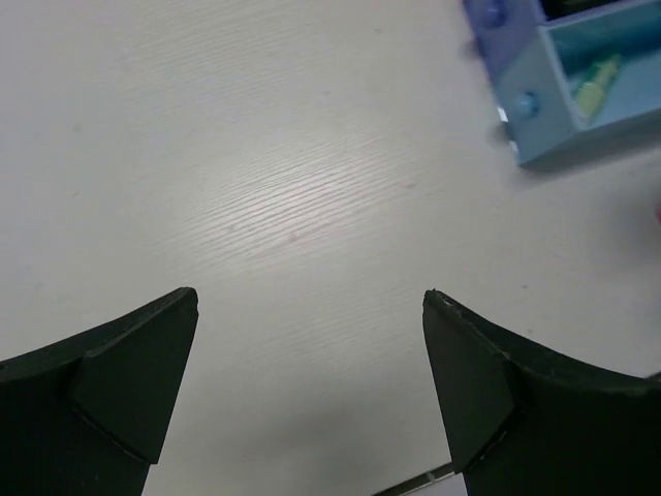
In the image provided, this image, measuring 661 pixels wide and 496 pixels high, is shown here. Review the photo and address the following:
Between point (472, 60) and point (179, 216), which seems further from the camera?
point (472, 60)

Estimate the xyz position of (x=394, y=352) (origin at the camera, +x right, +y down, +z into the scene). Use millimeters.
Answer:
(55, 78, 311)

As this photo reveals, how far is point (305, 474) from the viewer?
30.1 centimetres

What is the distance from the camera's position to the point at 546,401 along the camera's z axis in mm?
66

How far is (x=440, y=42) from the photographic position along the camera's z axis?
0.34 meters

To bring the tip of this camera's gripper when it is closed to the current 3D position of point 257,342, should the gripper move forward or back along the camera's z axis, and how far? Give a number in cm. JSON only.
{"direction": "forward", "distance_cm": 15.9}

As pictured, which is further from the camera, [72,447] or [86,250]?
[86,250]

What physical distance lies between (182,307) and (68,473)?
0.206ft

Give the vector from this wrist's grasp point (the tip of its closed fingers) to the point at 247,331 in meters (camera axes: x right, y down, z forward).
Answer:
(-0.052, 0.044, 0.159)

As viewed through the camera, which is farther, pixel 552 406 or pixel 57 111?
pixel 57 111

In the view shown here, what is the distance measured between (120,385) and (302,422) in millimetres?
232

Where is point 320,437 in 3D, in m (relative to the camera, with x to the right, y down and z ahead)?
(-0.002, 0.140, 0.304)

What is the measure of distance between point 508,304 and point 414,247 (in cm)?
8.7

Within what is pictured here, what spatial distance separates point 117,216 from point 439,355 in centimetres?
27.6

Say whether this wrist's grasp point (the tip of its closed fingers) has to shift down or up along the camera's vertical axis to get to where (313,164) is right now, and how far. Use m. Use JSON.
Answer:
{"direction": "up", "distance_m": 0.086}

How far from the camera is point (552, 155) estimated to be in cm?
33.2

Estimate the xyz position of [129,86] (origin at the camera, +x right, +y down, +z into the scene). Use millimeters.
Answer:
(-155, -133, 323)

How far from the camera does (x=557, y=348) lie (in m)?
0.32

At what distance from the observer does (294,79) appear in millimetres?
329

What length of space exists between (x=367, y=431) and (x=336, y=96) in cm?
26.4

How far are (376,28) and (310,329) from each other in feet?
0.83

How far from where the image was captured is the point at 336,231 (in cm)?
31.8

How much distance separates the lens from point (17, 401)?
0.06 metres

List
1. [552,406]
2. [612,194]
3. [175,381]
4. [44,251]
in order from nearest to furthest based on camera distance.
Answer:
[552,406]
[175,381]
[44,251]
[612,194]

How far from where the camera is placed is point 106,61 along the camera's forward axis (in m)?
0.32

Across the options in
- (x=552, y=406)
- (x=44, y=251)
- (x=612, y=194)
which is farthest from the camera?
(x=612, y=194)

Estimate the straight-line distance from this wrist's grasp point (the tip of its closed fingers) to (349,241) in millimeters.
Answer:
172
